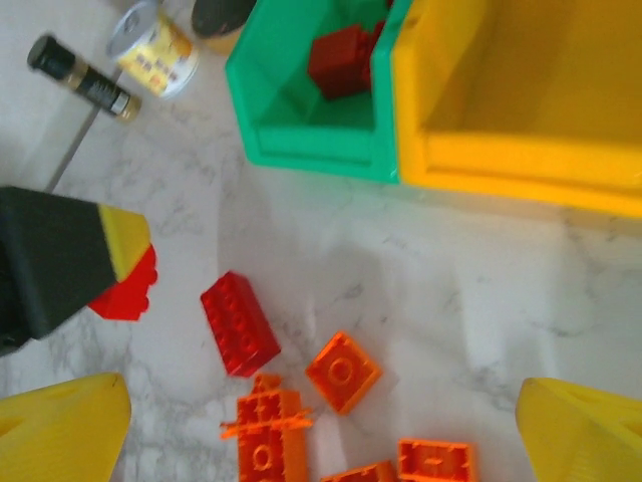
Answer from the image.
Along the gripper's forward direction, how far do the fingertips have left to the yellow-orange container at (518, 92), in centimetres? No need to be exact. Approximately 17 centimetres.
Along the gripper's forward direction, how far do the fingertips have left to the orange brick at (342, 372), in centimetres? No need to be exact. Approximately 10 centimetres.
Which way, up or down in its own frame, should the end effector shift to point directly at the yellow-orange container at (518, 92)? Shift up.
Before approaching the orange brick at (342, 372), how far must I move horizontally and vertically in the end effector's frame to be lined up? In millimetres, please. You'd move 10 millimetres to the right and 80 millimetres down.
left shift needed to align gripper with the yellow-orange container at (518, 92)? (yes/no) no
